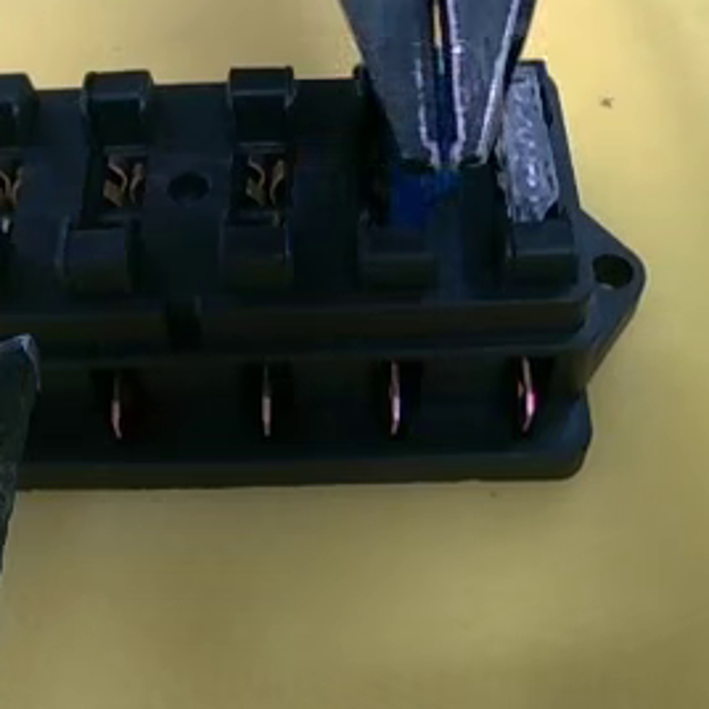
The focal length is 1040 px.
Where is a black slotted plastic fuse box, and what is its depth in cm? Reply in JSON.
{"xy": [231, 292], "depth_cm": 10.5}
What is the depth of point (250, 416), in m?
0.117
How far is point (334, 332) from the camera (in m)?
0.106
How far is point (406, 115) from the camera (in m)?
0.090
